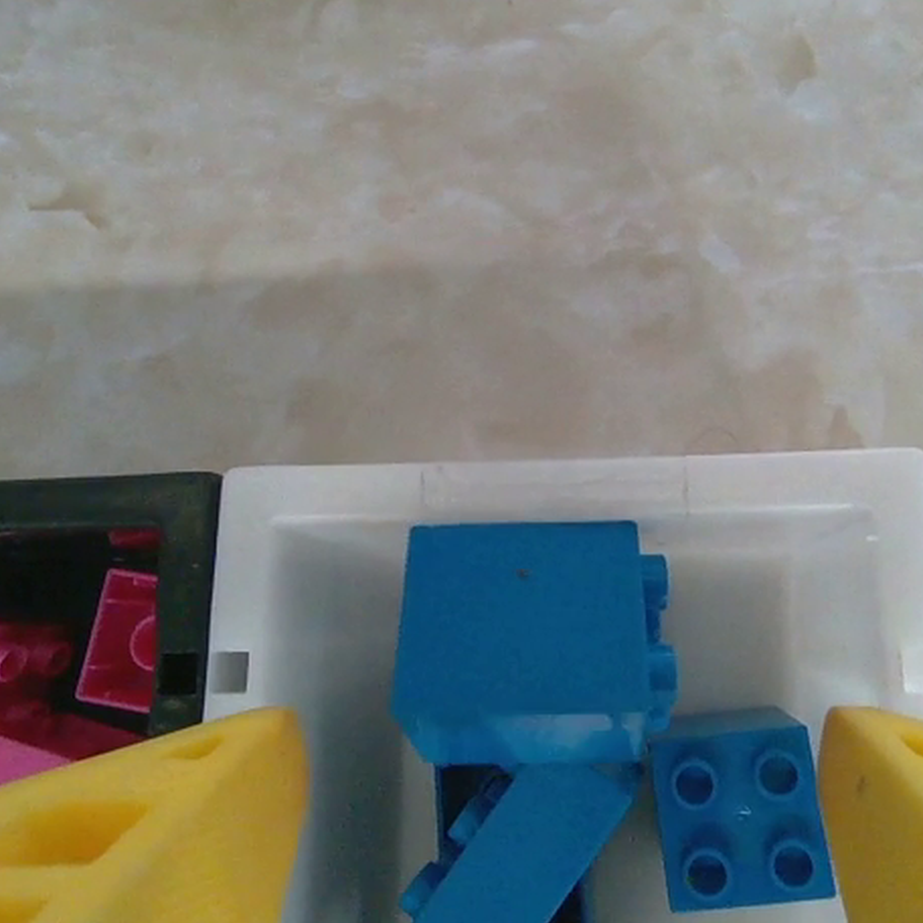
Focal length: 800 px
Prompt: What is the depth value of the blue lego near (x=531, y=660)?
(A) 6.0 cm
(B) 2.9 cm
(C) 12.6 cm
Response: C

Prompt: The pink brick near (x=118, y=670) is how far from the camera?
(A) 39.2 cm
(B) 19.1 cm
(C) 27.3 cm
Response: B

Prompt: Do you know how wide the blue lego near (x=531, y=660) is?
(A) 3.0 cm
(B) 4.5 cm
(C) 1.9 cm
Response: B

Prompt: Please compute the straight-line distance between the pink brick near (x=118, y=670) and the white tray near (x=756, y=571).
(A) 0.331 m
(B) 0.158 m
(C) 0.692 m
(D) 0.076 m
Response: B

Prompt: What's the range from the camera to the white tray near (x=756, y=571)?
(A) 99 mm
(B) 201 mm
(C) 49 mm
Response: B

